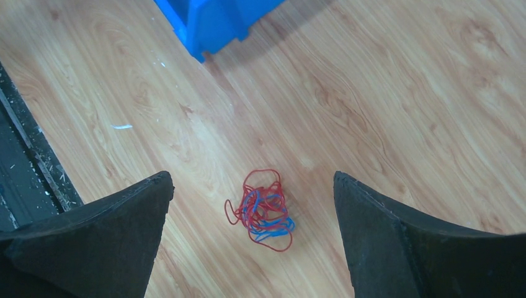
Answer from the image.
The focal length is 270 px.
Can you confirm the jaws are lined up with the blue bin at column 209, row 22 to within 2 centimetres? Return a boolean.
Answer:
False
